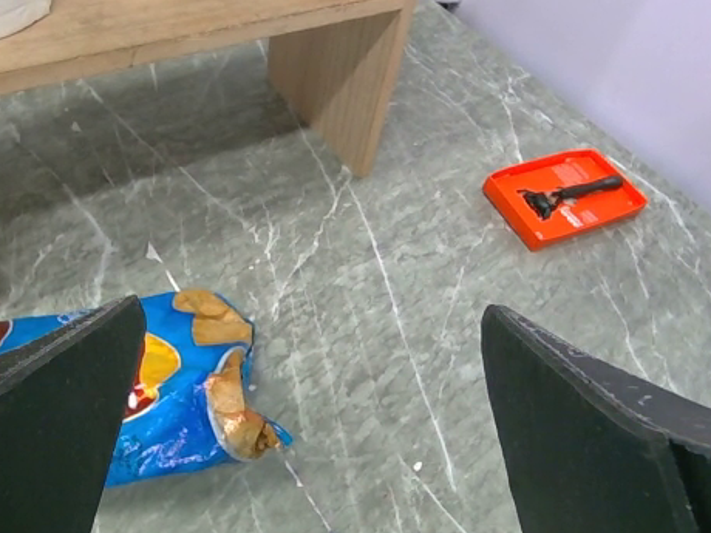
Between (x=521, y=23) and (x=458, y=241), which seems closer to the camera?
(x=458, y=241)

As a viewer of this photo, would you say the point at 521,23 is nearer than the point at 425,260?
No

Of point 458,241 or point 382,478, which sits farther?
point 458,241

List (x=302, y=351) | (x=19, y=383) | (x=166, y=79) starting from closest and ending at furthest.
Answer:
(x=19, y=383) < (x=302, y=351) < (x=166, y=79)

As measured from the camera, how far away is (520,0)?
2.928 ft

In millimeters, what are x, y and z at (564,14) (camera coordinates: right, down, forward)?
(295, -355, 845)

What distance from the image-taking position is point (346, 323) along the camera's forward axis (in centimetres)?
54.1

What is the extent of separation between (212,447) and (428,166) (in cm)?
43.1

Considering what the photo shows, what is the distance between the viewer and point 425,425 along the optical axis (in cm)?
49.4

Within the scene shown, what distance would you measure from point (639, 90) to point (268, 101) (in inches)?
19.29

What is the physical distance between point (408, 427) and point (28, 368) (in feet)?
1.38

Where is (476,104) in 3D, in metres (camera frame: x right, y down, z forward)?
(0.160, -0.214, 0.795)

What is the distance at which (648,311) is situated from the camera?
619mm

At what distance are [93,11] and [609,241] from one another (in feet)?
1.82

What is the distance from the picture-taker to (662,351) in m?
0.59

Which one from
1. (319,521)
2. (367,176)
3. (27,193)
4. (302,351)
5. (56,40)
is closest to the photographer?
(56,40)

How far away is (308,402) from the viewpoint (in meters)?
0.49

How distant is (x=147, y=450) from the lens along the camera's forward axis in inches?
14.52

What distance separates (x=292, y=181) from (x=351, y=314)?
174 millimetres

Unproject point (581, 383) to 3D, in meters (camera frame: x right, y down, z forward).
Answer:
(0.035, 0.018, 0.096)

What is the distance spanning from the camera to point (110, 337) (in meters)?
0.13

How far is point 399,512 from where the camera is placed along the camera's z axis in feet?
1.47

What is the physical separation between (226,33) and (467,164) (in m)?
0.37
